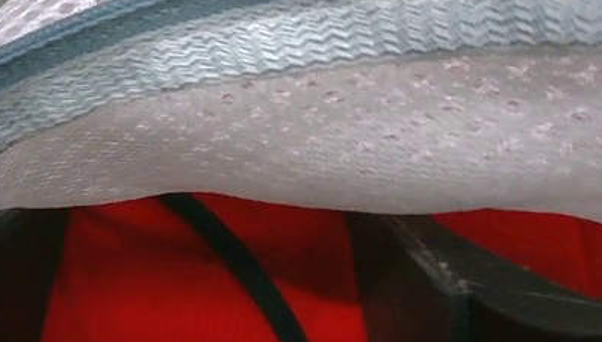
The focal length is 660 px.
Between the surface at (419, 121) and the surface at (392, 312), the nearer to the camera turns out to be the surface at (419, 121).
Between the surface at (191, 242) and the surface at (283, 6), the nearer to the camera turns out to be the surface at (283, 6).
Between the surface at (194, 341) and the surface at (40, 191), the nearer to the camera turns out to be the surface at (40, 191).
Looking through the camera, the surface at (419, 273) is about 0.098 m away.
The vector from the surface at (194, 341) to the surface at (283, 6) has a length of 0.095 m.
